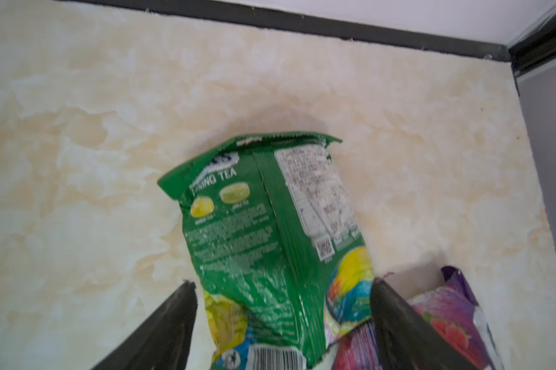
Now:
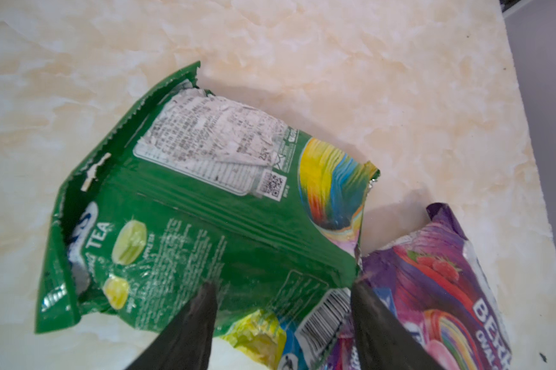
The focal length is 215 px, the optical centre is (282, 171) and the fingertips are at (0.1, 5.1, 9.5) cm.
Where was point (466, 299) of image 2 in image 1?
[474, 366]
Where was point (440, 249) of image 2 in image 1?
[452, 314]
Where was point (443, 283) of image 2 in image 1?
[454, 349]
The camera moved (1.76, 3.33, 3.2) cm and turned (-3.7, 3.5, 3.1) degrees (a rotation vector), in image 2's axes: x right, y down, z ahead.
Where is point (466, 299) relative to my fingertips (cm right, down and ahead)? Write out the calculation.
In image 1: (474, 366)
Lens distortion: small, but non-square pixels can throw off triangulation
Depth by eye ≈ 11.7 cm
Right of the camera ≈ 10.0 cm
Down from the camera ≈ 6.5 cm
Offset = (right, down, depth) - fingertips = (10.0, 6.5, 11.7) - (0.1, 5.1, 9.5) = (9.9, 1.4, 2.2) cm
Would closing now pinch that exact spot? no
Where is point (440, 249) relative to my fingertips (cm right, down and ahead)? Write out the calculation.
In image 1: (452, 314)
Lens distortion: small, but non-square pixels can throw off triangulation
Depth by eye ≈ 13.4 cm
Right of the camera ≈ 9.9 cm
Down from the camera ≈ 4.5 cm
Offset = (right, down, depth) - fingertips = (9.9, 4.5, 13.4) - (0.1, 5.1, 9.5) = (9.8, -0.6, 3.9) cm
Would closing now pinch that exact spot? no
